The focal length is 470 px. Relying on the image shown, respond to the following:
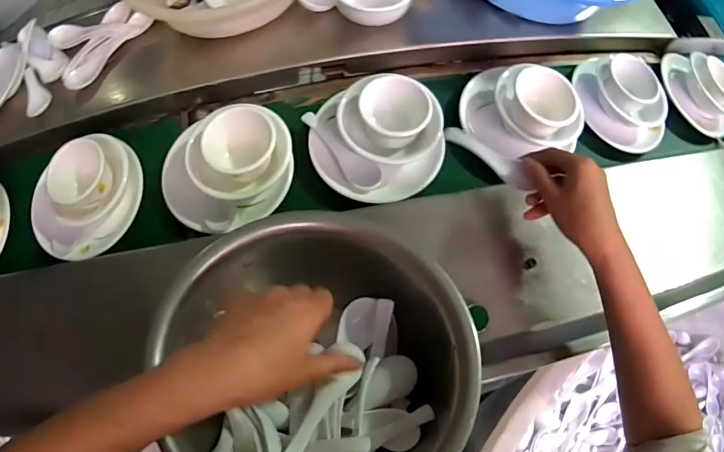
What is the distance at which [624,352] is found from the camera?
34.6cm

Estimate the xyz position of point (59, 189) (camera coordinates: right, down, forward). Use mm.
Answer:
(-340, -43, 453)

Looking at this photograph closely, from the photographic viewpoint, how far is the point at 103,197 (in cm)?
47.7

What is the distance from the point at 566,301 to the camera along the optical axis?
18.25 inches

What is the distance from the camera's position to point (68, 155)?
46.3 centimetres

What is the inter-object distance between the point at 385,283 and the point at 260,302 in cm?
13.0

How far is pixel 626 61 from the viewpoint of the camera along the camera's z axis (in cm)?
51.8

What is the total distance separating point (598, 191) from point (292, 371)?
28.6 cm

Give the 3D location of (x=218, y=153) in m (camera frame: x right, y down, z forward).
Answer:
(-0.152, -0.078, 0.485)

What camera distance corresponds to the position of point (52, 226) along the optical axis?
1.562 feet

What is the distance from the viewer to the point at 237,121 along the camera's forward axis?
0.498 metres

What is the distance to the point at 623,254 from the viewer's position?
1.141ft

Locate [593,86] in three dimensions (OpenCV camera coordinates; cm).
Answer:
(31.0, -18.3, 55.5)

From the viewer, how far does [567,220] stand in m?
0.376
